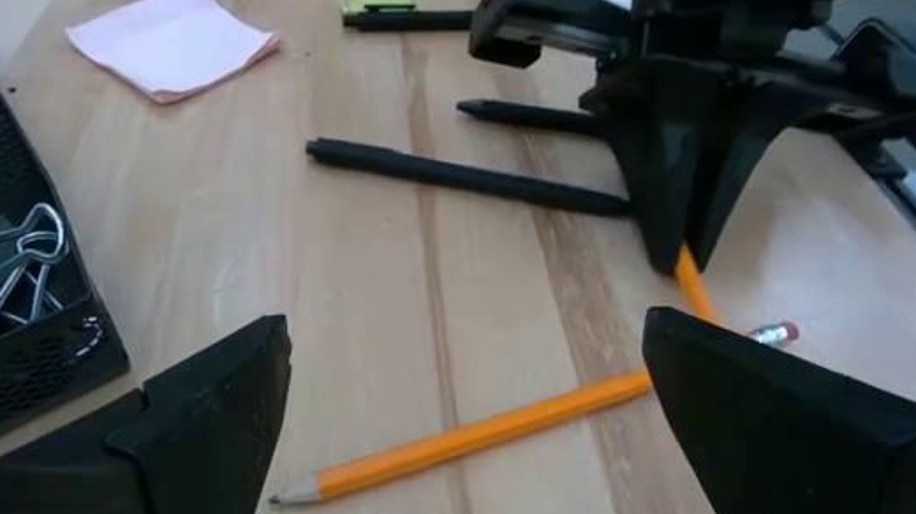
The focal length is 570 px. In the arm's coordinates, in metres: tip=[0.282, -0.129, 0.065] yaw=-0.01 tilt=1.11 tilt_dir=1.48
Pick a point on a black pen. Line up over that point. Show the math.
Black pen: at (458, 173)
Where the gripper would land: (405, 466)
Error right in the image ~ 0.021 m
Error up in the image ~ 0.120 m
Image right, in the arm's axes = (cos(yaw), sin(yaw)) = (cos(-0.01), sin(-0.01)) = (1.000, -0.010)
Image up, in the arm's axes = (-sin(yaw), cos(yaw)) = (0.010, 1.000)
Move = error right * image right + error up * image up = 0.021 * (1.000, -0.010) + 0.120 * (0.010, 1.000) = (0.022, 0.120) m
New position = tip + move = (0.282, -0.129) + (0.022, 0.120) = (0.304, -0.009) m
Distance to move = sqrt(0.022**2 + 0.120**2) = 0.122 m
Lined up before moving (within 0.02 m)? 0.122 >= 0.02, so no
